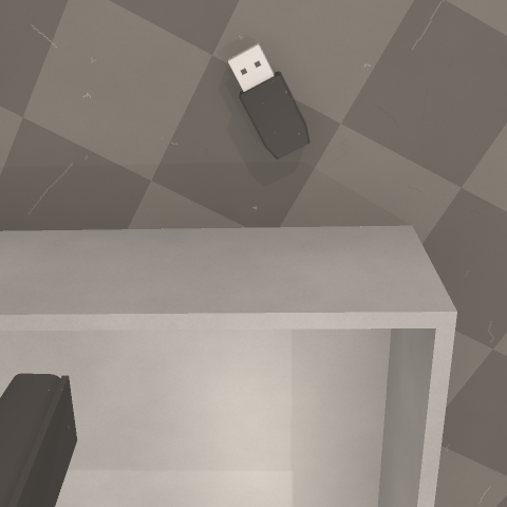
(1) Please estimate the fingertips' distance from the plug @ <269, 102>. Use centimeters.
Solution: Distance is 16.8 centimeters.
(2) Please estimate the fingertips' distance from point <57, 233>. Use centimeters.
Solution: Distance is 20.0 centimeters.
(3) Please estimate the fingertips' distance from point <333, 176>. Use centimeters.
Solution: Distance is 18.0 centimeters.
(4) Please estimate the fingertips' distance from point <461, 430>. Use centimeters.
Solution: Distance is 24.1 centimeters.
